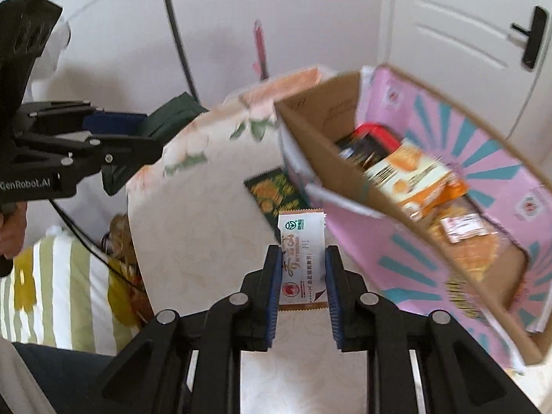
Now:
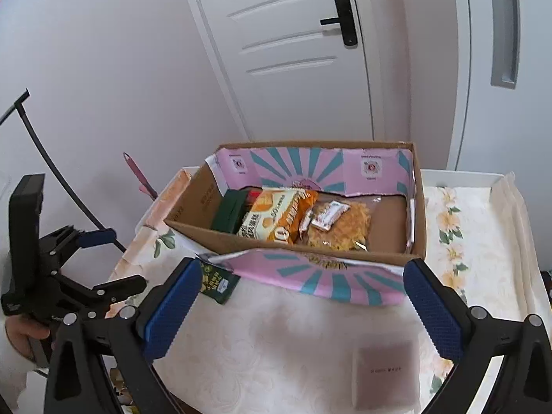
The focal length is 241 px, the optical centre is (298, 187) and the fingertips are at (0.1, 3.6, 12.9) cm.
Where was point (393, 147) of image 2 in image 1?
out of view
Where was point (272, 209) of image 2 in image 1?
[413, 175]
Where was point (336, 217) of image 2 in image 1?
[470, 235]
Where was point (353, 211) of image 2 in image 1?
[486, 239]
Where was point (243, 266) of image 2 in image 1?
[341, 219]
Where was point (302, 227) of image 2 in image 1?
[427, 217]
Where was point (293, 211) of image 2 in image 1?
[435, 194]
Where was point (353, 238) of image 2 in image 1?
[474, 269]
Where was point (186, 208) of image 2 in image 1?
[309, 106]
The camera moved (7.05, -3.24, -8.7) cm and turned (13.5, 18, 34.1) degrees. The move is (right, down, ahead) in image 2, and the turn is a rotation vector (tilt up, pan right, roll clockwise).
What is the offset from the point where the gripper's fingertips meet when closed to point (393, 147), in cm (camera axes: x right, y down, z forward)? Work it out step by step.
Same point in image 1: out of view, so can't triangulate
Depth ≈ 30.7 cm
Right of the camera ≈ 13.0 cm
Down from the camera ≈ -5.5 cm
Offset = (right, down, depth) - fingertips = (13.0, -5.5, 30.7) - (0.1, 3.6, 12.9) = (12.9, -9.1, 17.8) cm
Would closing now pinch that exact spot? no
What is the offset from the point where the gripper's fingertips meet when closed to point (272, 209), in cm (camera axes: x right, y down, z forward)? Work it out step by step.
Same point in image 1: (413, 175)
Lens distortion: too large to triangulate
Depth ≈ 33.1 cm
Right of the camera = (x - centre x) * depth / focal length = (272 - 298) * 33.1 / 241 = -3.6 cm
Down from the camera = (y - centre y) * depth / focal length = (209 - 187) * 33.1 / 241 = 3.0 cm
Offset = (right, down, depth) - fingertips = (-3.6, 3.0, 33.1) - (0.1, 3.6, 12.9) = (-3.7, -0.6, 20.2) cm
Would closing now pinch that exact spot? no
